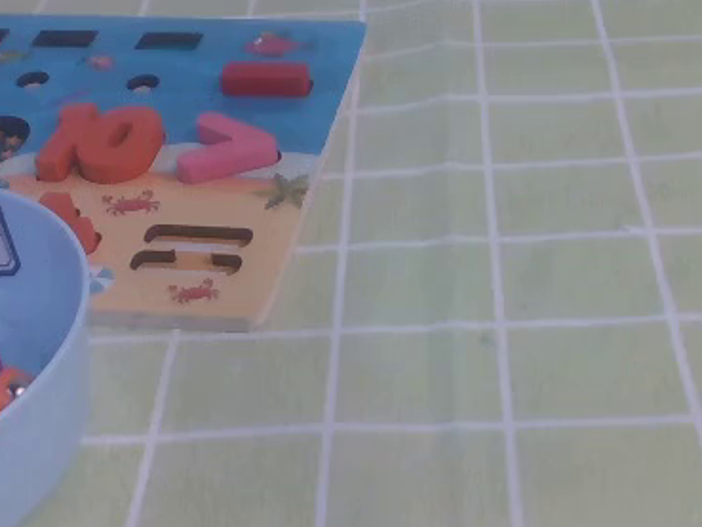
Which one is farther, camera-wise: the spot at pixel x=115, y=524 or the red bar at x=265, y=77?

The red bar at x=265, y=77

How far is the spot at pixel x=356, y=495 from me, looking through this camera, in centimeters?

28.5 centimeters

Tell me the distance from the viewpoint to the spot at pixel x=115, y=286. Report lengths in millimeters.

355 millimeters

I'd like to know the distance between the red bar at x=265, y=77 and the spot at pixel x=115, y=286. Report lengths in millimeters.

116 millimeters

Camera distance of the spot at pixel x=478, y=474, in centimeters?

28.6 centimeters

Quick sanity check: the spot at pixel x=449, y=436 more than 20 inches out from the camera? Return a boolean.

False

